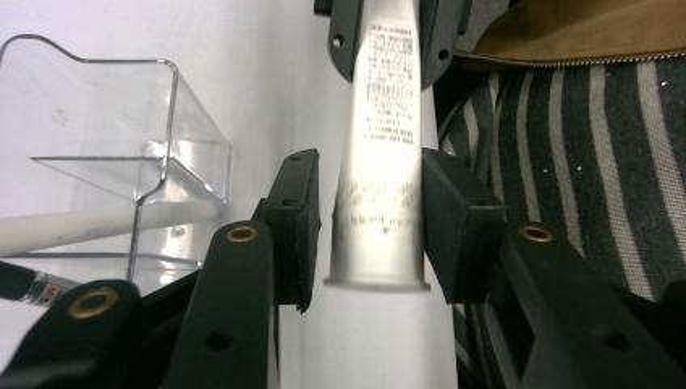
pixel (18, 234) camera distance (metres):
0.12
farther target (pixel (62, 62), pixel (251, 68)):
pixel (251, 68)
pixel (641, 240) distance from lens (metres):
0.17
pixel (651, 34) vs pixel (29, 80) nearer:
pixel (29, 80)
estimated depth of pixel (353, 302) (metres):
0.21
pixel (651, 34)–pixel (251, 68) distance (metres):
0.25
